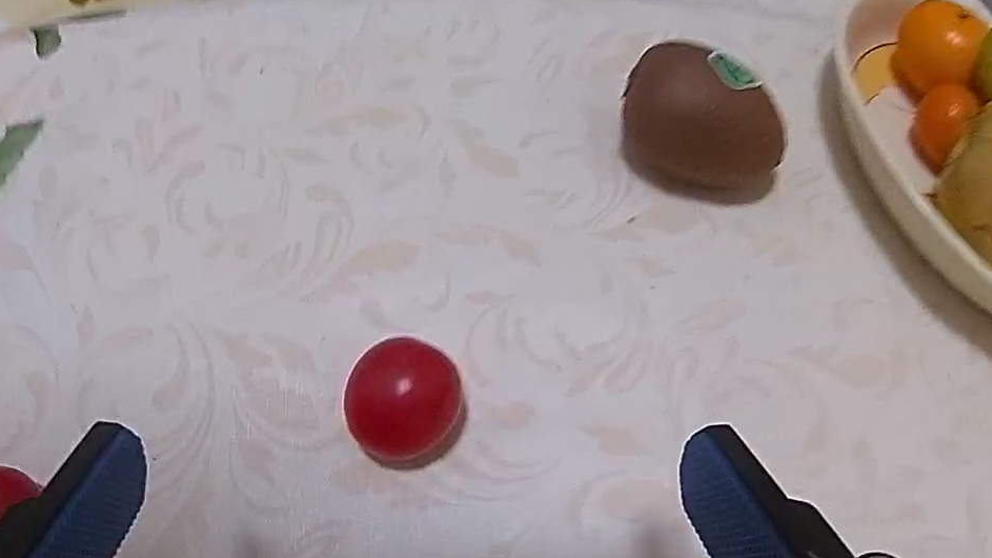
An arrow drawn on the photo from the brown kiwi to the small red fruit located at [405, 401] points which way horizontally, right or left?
Left.
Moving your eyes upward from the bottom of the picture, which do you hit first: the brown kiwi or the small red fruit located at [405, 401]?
The small red fruit.
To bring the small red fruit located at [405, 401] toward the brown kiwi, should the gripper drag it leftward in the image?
No.
